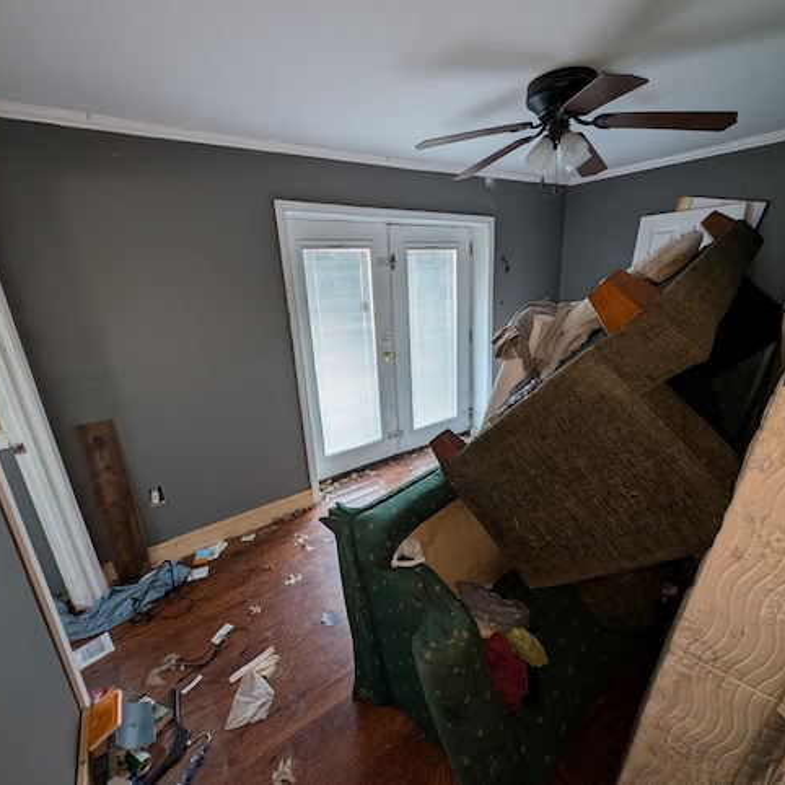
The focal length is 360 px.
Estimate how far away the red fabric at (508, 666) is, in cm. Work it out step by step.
Edge pixels: (495, 632), (517, 708)
Physical size ≈ 22.7 cm
Size in the image = √((517 − 495)² + (708 − 632)²) = 79 px
Depth = focal length × physical size / size in the image = 360 × 22.7 / 79 = 103.4 cm
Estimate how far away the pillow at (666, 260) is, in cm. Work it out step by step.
Edge pixels: (637, 277), (703, 233)
Physical size ≈ 23.9 cm
Size in the image = √((703 − 637)² + (277 − 233)²) = 79 px
Depth = focal length × physical size / size in the image = 360 × 23.9 / 79 = 108.9 cm
